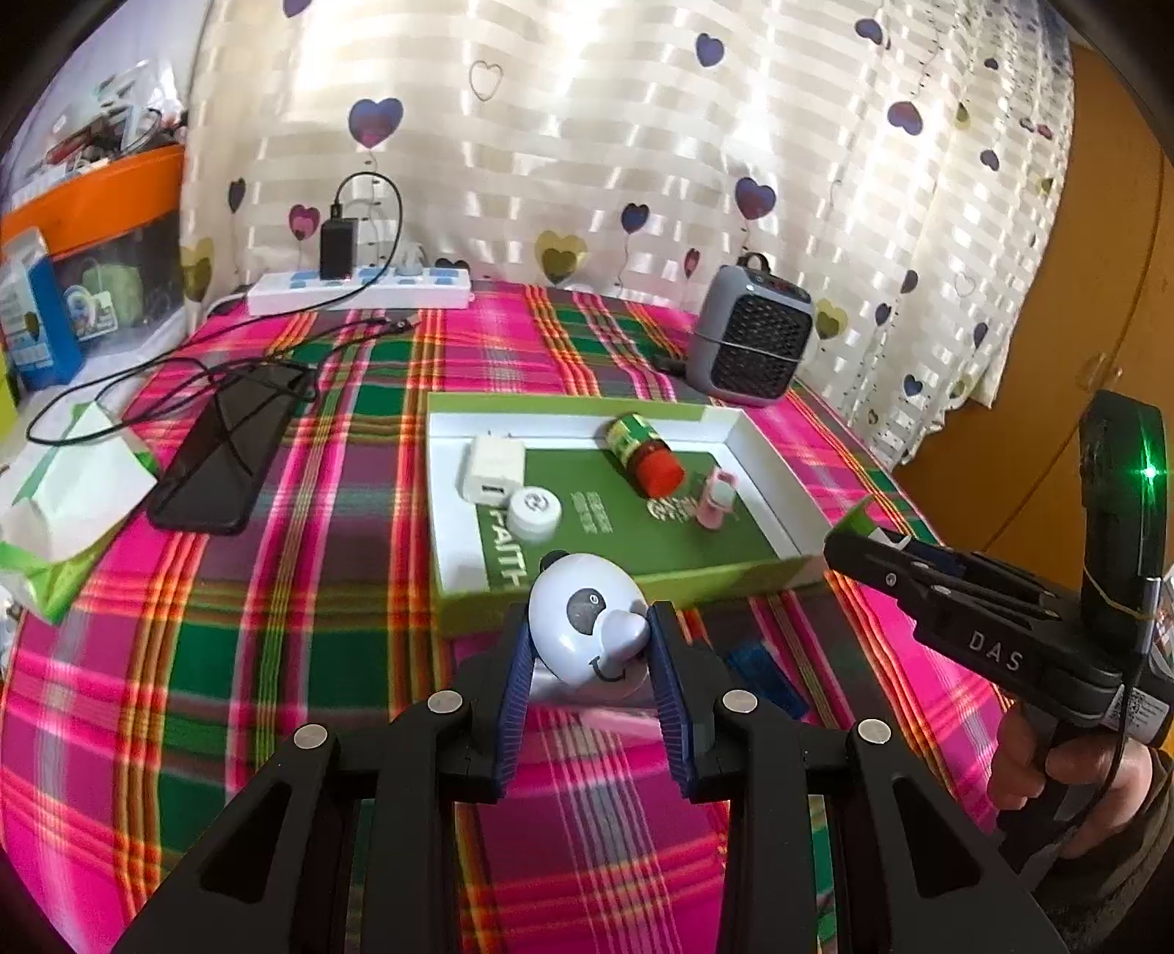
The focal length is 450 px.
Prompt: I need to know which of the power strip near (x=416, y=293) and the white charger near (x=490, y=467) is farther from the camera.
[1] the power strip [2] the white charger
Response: 1

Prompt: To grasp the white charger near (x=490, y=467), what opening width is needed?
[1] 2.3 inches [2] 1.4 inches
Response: 2

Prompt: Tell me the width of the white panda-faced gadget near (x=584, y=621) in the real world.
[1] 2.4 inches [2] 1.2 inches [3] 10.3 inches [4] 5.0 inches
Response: 2

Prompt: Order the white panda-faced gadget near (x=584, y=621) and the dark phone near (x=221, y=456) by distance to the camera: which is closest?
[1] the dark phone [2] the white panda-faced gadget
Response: 2

